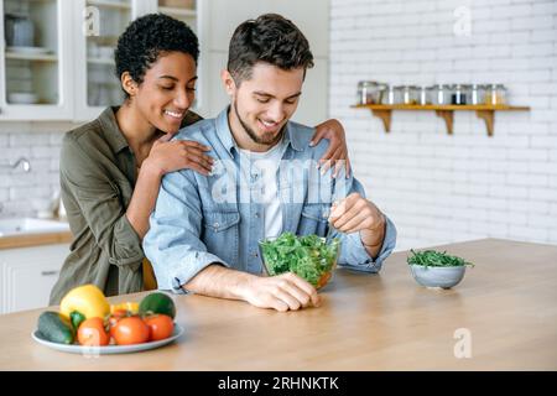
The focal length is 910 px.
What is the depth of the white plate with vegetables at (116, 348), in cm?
192.1
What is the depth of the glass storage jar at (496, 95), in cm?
542.6
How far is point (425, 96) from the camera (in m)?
5.83
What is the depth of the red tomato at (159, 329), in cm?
198.9
